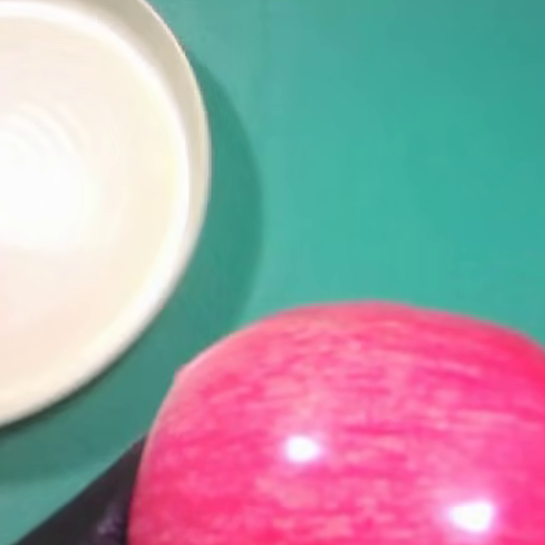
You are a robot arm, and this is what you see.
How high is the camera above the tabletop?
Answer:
about 23.1 cm
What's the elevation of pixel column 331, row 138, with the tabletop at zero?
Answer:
about 0.0 cm
